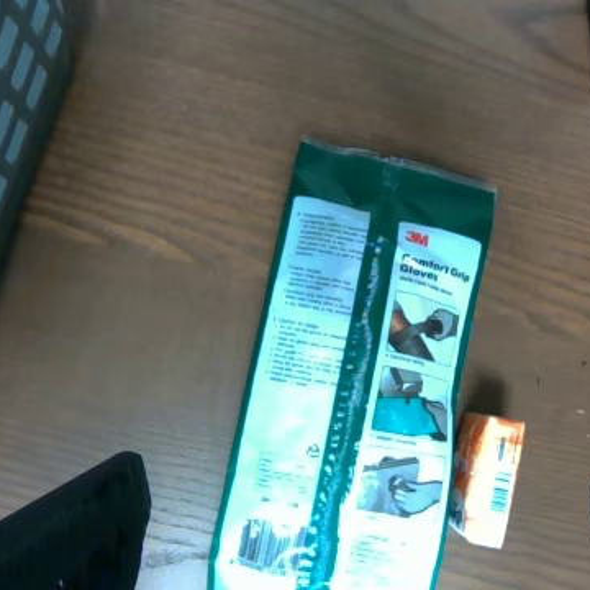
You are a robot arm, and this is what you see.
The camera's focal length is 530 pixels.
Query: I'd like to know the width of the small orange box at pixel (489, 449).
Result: It measures about 0.035 m.
